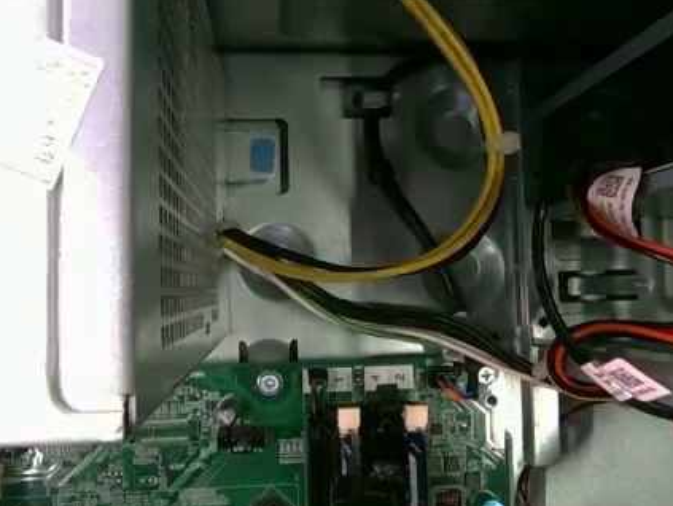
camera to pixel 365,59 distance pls 22.6cm.
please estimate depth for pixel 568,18 19.1cm.
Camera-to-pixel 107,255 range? 6.5cm.
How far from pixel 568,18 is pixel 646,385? 11.3cm.
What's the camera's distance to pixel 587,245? 22.6cm.
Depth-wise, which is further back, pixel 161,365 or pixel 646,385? Pixel 646,385.
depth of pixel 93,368 6.5cm.
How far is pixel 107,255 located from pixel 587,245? 19.7cm.
